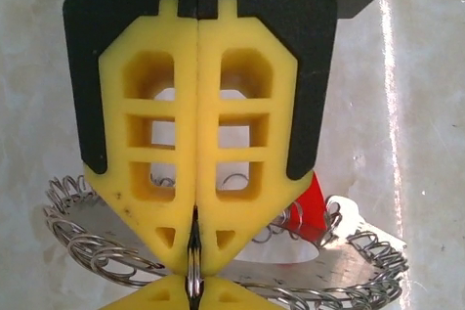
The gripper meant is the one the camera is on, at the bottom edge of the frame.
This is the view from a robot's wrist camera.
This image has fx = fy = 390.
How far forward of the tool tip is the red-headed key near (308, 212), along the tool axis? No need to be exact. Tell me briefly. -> About 0.13m.
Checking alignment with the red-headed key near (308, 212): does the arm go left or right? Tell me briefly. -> That's right.
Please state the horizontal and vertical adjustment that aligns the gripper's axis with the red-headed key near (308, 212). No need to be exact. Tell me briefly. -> Go 0.07m to the right and 0.06m down.
